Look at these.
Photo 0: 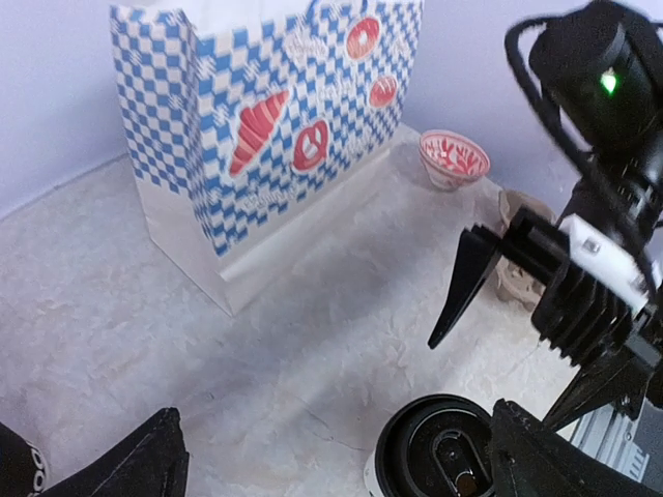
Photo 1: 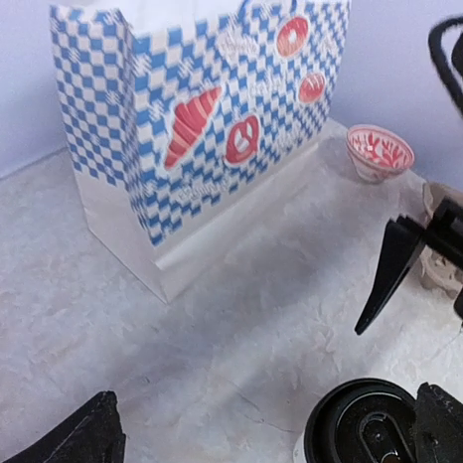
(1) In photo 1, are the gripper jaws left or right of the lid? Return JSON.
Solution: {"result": "left"}
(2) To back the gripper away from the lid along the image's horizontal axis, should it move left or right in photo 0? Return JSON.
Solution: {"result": "left"}
